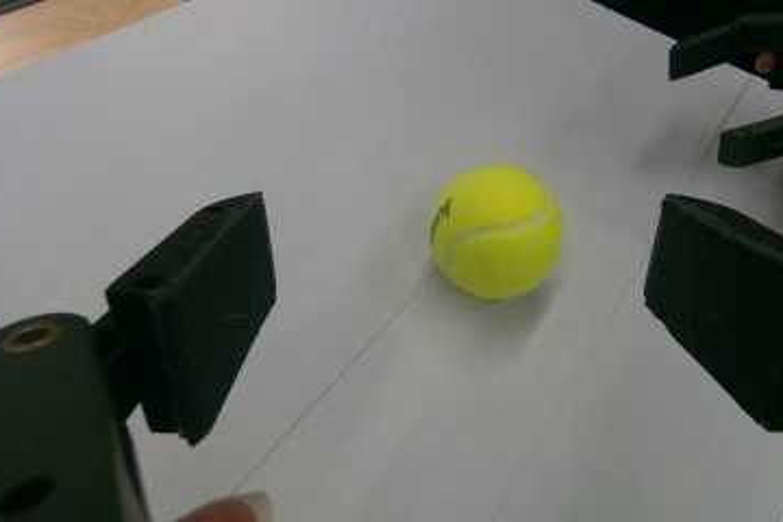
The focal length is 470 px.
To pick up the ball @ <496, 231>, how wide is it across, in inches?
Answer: 2.4 inches
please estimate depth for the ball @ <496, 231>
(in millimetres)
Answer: 209 millimetres
